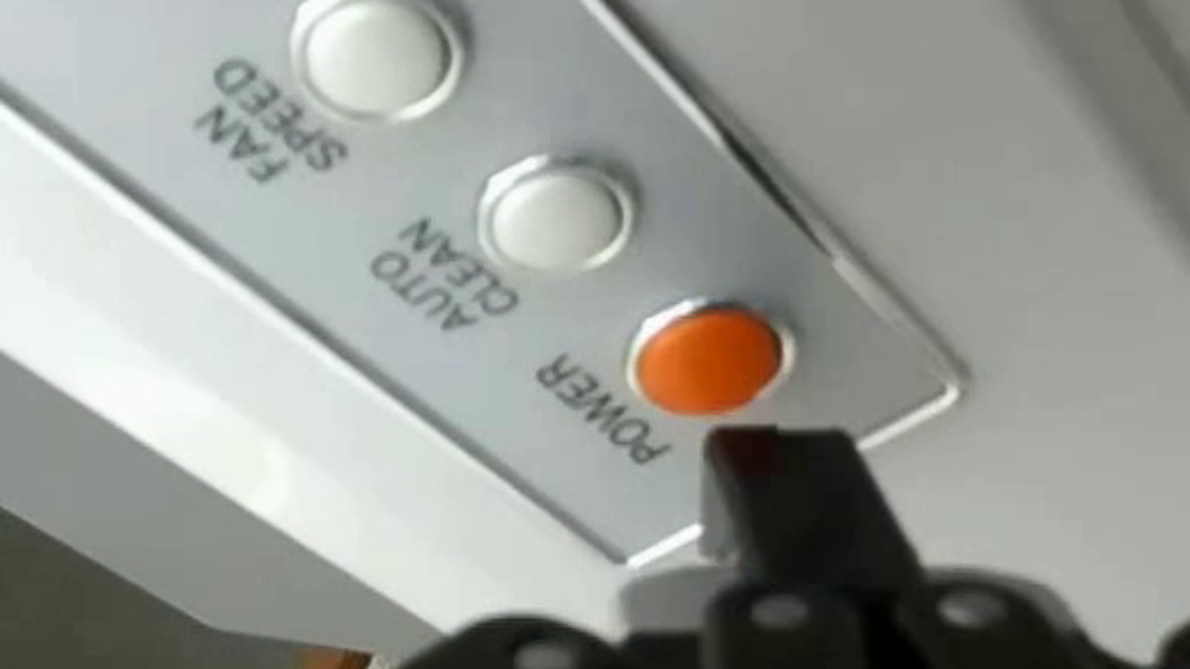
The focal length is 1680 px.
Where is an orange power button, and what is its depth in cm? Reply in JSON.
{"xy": [707, 358], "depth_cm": 17.3}
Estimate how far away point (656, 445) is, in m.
0.19
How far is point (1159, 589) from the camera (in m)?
0.21
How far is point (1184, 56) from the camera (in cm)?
16.5
